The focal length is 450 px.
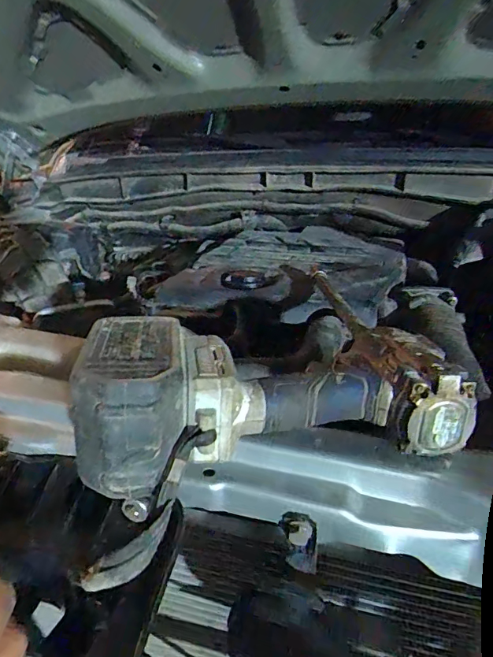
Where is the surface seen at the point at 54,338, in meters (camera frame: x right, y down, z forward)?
(-0.218, 0.011, 0.514)

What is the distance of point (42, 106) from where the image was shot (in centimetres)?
100.1

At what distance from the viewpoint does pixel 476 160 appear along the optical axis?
0.838m

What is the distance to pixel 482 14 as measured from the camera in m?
0.621

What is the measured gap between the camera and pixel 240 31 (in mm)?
801

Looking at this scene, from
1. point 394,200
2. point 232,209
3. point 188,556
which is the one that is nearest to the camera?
point 188,556

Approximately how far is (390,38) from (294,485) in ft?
2.290

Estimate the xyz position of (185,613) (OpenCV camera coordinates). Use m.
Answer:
(-0.055, 0.257, 0.409)

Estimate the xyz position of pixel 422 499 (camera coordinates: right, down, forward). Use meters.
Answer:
(0.114, 0.110, 0.293)

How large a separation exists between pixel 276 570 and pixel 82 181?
1056 mm

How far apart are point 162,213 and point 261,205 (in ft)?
0.825

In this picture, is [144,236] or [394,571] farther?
[144,236]

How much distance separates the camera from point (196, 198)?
3.392ft

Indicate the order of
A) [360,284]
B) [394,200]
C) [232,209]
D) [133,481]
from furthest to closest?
[232,209], [394,200], [360,284], [133,481]

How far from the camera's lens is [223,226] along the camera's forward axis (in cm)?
104.5

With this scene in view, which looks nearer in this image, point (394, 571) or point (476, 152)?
point (394, 571)

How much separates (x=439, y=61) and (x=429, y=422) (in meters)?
0.668

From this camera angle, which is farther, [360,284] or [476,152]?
[476,152]

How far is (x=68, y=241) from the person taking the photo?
2.925ft

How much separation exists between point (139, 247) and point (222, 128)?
1.255ft

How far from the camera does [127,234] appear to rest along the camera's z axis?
1192mm

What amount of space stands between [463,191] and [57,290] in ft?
2.461

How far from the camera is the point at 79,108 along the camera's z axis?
0.989 metres
